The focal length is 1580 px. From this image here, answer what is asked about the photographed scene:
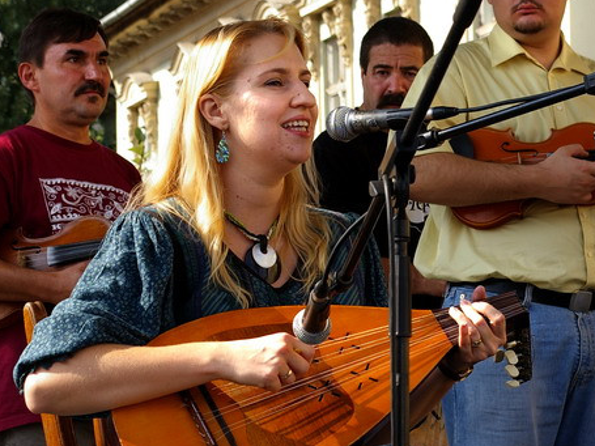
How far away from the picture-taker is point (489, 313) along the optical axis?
3.39m

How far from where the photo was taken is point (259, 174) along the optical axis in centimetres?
373

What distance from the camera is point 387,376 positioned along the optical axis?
344 cm

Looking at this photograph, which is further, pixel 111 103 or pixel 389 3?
pixel 111 103

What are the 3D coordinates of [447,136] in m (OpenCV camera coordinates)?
(0.31, -0.18, 3.24)

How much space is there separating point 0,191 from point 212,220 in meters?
1.26

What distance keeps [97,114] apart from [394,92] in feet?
4.14

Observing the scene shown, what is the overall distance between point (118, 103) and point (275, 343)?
103 ft

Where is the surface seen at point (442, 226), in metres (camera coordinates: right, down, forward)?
(0.40, 0.01, 4.38)

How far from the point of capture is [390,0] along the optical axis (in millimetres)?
21522

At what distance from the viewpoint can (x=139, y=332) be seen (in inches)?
132

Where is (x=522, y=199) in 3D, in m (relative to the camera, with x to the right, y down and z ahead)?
(0.60, -0.06, 4.24)

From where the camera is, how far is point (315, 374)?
3.40 meters

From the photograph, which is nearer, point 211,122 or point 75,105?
point 211,122

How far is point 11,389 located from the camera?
4541 mm

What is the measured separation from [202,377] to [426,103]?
797mm

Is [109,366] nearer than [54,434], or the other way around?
[109,366]

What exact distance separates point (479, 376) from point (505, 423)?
14 centimetres

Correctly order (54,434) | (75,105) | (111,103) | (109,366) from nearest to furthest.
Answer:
(109,366) < (54,434) < (75,105) < (111,103)

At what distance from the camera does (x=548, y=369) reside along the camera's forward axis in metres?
4.02

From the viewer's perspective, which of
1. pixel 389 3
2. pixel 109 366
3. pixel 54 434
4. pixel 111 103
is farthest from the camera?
pixel 111 103

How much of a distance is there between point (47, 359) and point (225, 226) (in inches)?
21.9

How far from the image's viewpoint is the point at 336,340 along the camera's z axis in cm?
347
